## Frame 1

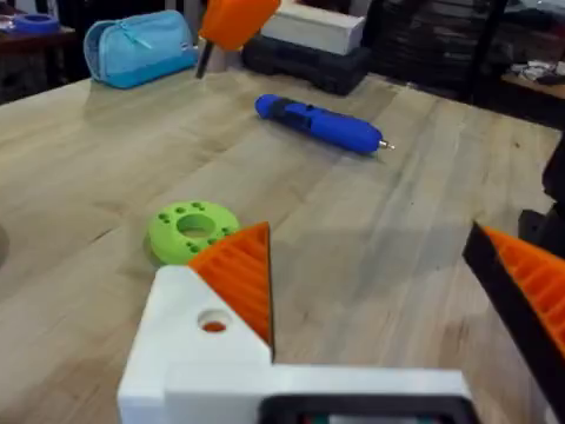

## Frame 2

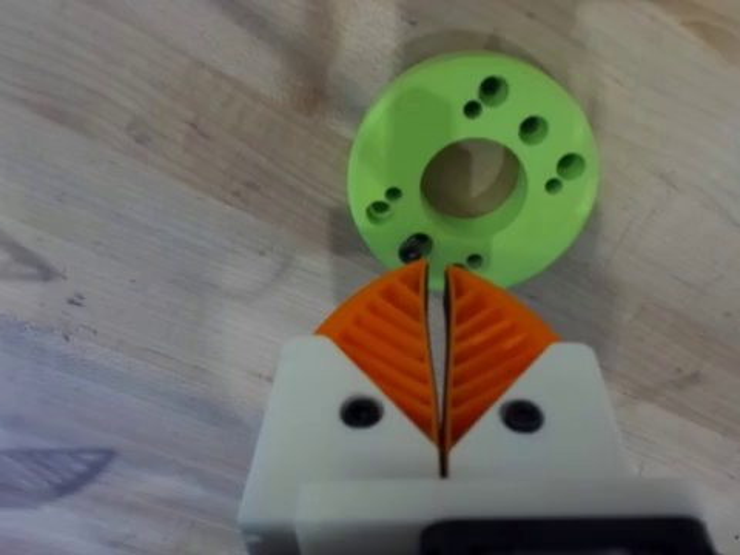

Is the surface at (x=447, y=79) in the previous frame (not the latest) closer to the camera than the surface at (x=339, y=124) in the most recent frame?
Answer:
no
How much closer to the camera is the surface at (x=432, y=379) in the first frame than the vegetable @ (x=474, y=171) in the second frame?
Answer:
5.1 in
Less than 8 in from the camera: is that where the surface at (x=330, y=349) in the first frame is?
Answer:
no
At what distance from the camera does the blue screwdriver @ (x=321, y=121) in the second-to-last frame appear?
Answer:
25.7 in
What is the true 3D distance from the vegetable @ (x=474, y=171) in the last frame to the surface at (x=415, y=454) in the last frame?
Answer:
5.0 in
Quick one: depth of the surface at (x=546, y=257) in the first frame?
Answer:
5.5 in
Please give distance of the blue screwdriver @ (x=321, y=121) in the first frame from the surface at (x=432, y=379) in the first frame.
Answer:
23.4 in
